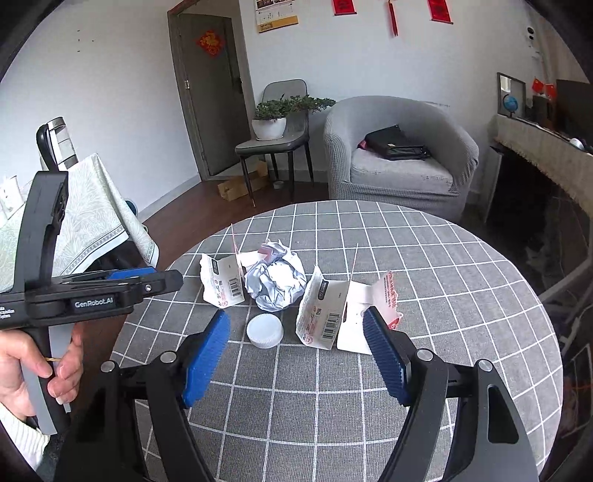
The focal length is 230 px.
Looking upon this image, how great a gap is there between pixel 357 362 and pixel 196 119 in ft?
8.255

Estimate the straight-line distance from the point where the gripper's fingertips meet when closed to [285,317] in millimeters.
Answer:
75

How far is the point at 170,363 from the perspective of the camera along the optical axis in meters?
0.067

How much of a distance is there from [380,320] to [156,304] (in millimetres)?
239

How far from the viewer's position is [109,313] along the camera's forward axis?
100 mm

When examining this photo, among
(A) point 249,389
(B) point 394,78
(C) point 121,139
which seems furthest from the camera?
(C) point 121,139

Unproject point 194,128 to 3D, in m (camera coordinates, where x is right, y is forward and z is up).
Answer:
(-1.037, 1.939, 1.249)

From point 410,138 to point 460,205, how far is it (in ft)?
1.624

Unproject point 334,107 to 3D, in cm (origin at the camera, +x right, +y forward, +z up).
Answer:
(20.3, 101.1, 74.4)

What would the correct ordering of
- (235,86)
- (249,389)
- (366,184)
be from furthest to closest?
(235,86), (366,184), (249,389)

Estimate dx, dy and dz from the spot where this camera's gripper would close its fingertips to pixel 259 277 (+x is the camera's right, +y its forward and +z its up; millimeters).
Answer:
(-31, 57, 14)

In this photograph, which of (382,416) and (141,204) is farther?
(141,204)

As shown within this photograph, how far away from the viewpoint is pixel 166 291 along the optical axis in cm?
16.6

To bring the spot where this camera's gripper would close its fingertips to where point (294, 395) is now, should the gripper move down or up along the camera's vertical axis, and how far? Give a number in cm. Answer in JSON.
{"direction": "down", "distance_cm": 6.9}

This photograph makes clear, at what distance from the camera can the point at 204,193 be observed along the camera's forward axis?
193.0 cm

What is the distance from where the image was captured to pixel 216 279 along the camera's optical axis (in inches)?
9.69

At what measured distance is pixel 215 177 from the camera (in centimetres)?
226.7

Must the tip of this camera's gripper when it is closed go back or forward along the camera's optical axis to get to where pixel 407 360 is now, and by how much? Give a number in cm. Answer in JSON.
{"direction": "back", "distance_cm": 6.0}

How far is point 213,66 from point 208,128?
0.772m

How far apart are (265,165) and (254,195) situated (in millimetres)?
264

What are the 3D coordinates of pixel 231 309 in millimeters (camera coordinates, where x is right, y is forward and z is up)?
(-63, 213, -58)

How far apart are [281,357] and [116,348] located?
7.30 inches

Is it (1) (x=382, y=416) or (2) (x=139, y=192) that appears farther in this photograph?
(2) (x=139, y=192)

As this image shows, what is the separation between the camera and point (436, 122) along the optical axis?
2.886ft

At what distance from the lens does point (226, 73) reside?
196.6cm

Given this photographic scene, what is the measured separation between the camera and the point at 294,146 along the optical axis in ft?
3.944

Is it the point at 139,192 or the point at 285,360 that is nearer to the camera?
the point at 285,360
